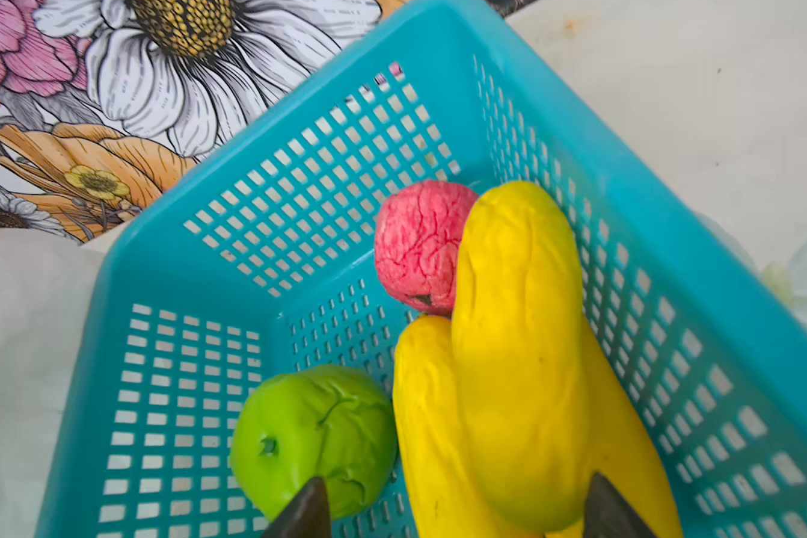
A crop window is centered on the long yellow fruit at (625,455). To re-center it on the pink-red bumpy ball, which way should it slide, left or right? left
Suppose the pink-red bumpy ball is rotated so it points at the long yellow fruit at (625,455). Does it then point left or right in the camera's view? right
